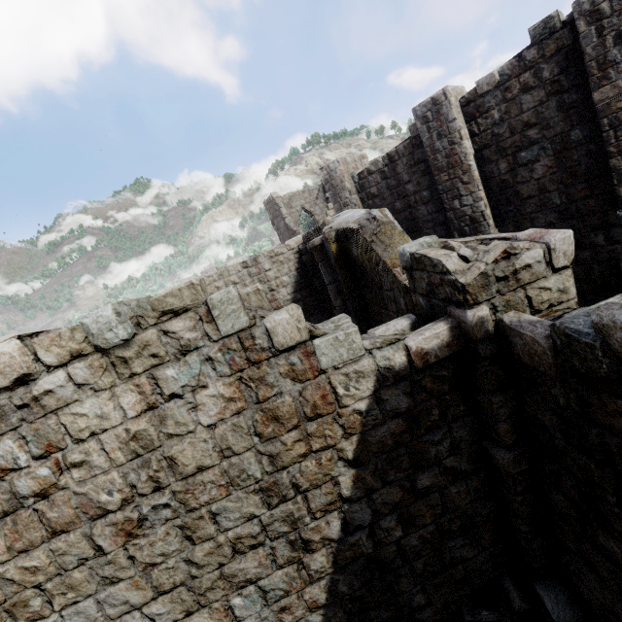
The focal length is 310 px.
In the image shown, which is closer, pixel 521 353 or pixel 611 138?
pixel 521 353

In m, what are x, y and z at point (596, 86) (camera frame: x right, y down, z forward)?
(6.86, -5.41, 7.48)

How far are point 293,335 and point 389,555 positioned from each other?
10.7 ft

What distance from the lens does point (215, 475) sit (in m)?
3.51

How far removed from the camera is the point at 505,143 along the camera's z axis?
9.47m

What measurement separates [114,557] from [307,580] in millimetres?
2313

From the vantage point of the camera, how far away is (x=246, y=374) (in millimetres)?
3449

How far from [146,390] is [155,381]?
0.43 ft

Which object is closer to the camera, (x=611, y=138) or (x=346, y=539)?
(x=346, y=539)

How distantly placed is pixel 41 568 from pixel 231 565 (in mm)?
2019

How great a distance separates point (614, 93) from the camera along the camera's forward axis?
7.32m

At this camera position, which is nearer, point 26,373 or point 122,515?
point 26,373

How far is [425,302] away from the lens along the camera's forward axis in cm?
421

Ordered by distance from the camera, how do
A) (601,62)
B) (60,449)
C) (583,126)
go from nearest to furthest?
(60,449) < (601,62) < (583,126)

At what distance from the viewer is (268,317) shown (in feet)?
11.1

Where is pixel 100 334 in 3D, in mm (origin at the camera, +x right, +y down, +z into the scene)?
(-2105, 238, 3111)

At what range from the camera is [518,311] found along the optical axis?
11.1 ft

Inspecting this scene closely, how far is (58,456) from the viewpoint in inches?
128

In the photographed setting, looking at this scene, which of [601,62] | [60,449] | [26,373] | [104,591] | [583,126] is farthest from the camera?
[583,126]

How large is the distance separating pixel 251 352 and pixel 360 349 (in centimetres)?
122

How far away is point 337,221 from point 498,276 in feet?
17.3

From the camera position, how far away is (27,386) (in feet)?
10.3

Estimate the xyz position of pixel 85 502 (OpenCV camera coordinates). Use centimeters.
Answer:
(-242, 206, 333)
